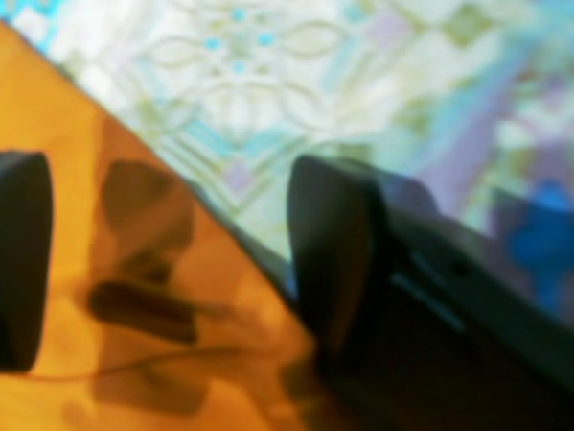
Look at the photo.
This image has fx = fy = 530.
camera-nearest of the point at (458,297) and the point at (401,1) ... the point at (458,297)
the point at (202,169) depth ... 12.5 cm
measured distance the point at (202,169) to the point at (455,225) ... 5.5 cm
